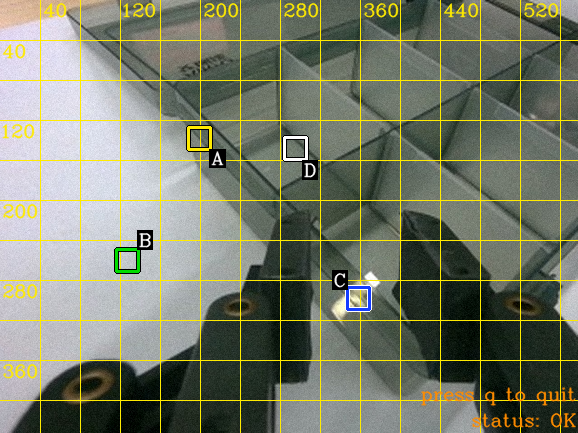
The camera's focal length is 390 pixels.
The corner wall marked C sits 98 mm from the camera.
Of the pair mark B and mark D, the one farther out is mark D.
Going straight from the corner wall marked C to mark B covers 92 mm.
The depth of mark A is 141 mm.
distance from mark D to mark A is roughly 56 mm
